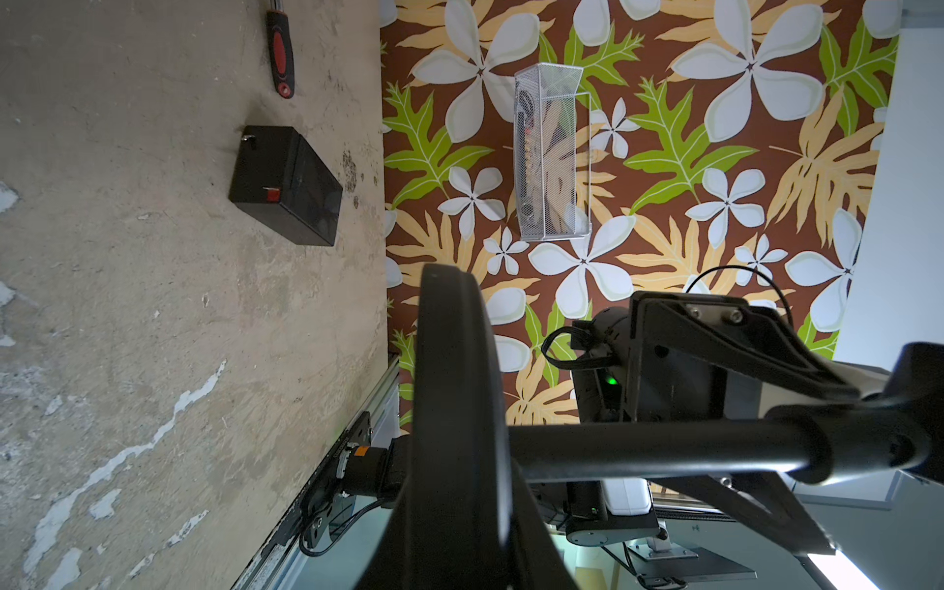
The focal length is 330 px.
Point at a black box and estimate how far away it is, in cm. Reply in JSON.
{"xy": [286, 189], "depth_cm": 28.1}
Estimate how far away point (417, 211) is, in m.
0.73
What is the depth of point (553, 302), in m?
0.73
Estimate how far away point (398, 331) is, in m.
0.79
